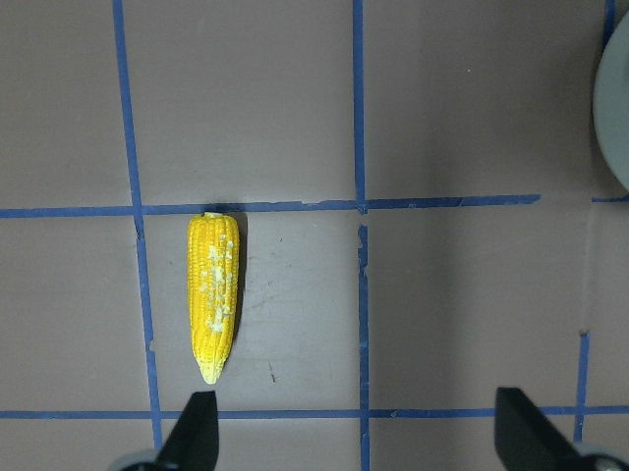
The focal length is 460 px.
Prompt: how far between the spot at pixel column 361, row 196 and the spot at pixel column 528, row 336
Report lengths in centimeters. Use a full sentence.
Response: In the real scene, the spot at pixel column 361, row 196 and the spot at pixel column 528, row 336 are separated by 23.9 centimetres, point to point.

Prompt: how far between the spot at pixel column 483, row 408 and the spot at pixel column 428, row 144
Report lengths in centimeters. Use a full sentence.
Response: In the real scene, the spot at pixel column 483, row 408 and the spot at pixel column 428, row 144 are separated by 30.1 centimetres, point to point.

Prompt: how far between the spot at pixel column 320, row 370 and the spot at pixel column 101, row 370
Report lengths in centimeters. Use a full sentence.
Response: In the real scene, the spot at pixel column 320, row 370 and the spot at pixel column 101, row 370 are separated by 25.1 centimetres, point to point.

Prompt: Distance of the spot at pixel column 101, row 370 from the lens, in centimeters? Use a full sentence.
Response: The spot at pixel column 101, row 370 sits 52.2 centimetres from the camera.

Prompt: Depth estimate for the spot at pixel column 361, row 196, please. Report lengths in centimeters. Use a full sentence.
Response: By my estimate, the spot at pixel column 361, row 196 is 47.8 centimetres from the camera.

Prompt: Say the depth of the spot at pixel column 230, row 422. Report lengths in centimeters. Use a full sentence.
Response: The image puts the spot at pixel column 230, row 422 at a depth of 52.8 centimetres.

